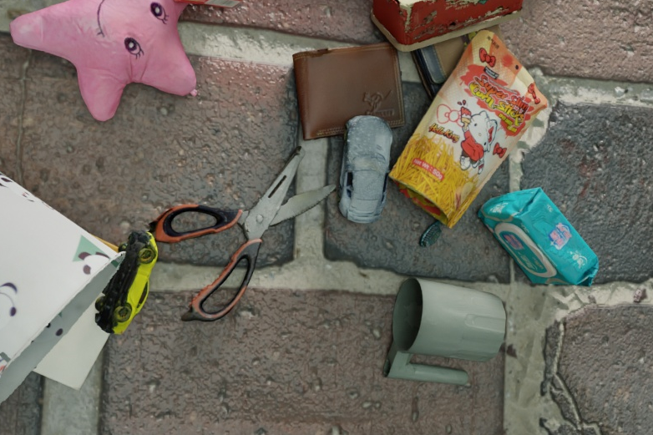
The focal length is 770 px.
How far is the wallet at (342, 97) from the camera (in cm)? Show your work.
Edge pixels: (296, 97), (401, 84)
Actual size ≈ 11.9 cm
Size in pixels = √((401 - 296)² + (97 - 84)²) = 106 px
Depth = focal length · actual size / size in pixels = 770 · 11.9 / 106 = 86.4 cm
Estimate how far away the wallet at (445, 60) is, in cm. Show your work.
Edge pixels: (410, 53), (476, 31)
Actual size ≈ 8.3 cm
Size in pixels = √((476 - 410)² + (53 - 31)²) = 70 px
Depth = focal length · actual size / size in pixels = 770 · 8.3 / 70 = 91.3 cm
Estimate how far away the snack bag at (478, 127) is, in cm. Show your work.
Edge pixels: (518, 60), (410, 198)
Actual size ≈ 20.2 cm
Size in pixels = √((518 - 410)² + (198 - 60)²) = 175 px
Depth = focal length · actual size / size in pixels = 770 · 20.2 / 175 = 88.9 cm
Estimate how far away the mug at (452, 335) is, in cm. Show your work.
Edge pixels: (392, 324), (504, 342)
Actual size ≈ 12.8 cm
Size in pixels = √((504 - 392)² + (342 - 324)²) = 113 px
Depth = focal length · actual size / size in pixels = 770 · 12.8 / 113 = 87.2 cm
